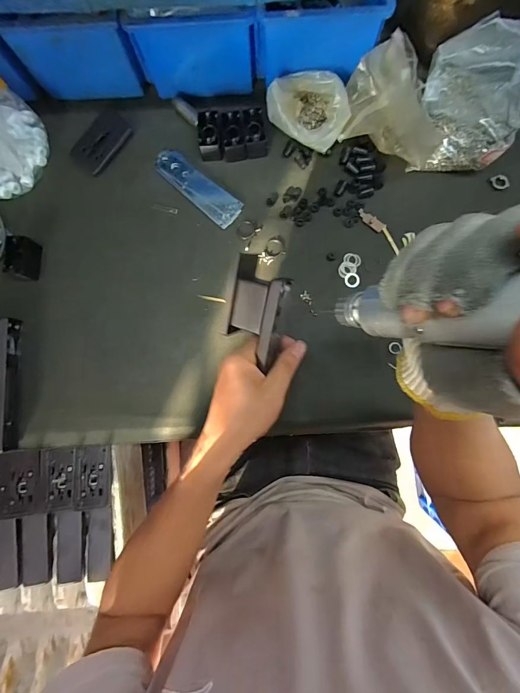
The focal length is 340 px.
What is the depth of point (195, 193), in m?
0.47
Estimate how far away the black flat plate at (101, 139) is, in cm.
47.7
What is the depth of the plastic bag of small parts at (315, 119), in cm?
45.1
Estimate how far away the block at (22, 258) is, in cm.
45.2
